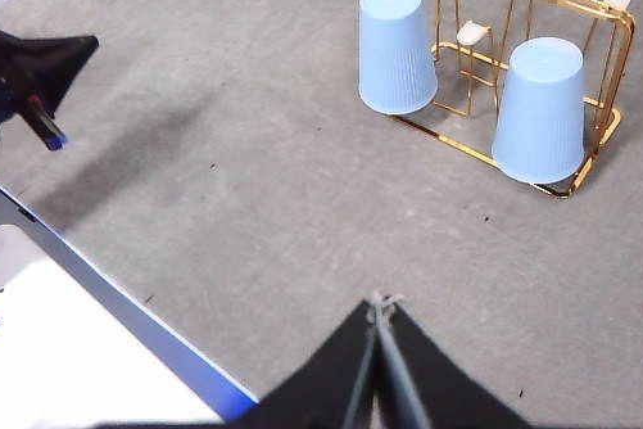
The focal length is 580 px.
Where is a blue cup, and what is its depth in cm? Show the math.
Position in the image: (397, 75)
Endpoints: (360, 46), (429, 46)
Size in the image = 429 - 360 = 69 px
Physical size ~ 6.3 cm
Distance = focal length * physical size / size in the image = 580 * 6.3 / 69 = 53.0 cm
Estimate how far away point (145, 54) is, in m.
0.732
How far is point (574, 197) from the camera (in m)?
0.555
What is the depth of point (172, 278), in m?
0.553
